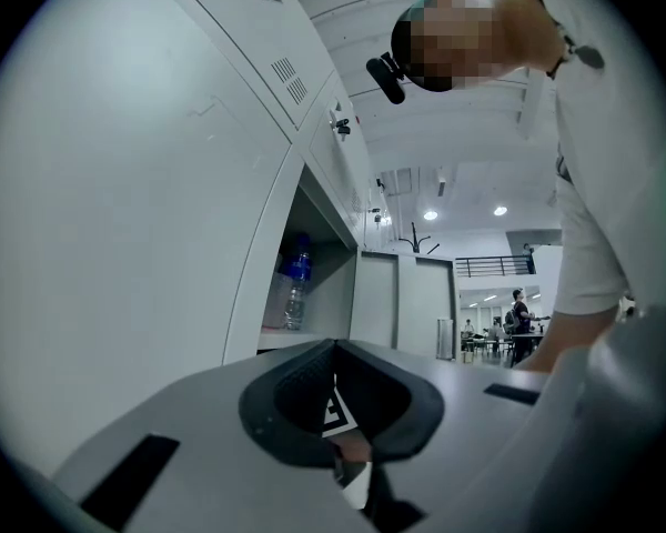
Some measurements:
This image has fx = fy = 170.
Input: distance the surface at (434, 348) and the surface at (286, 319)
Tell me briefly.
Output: 0.333 m or so.
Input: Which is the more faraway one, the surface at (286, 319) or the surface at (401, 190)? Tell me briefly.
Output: It's the surface at (401, 190).
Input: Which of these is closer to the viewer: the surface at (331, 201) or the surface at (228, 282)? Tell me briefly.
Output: The surface at (228, 282) sits closer.
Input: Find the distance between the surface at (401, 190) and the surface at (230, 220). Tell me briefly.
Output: That's roughly 5.677 m.
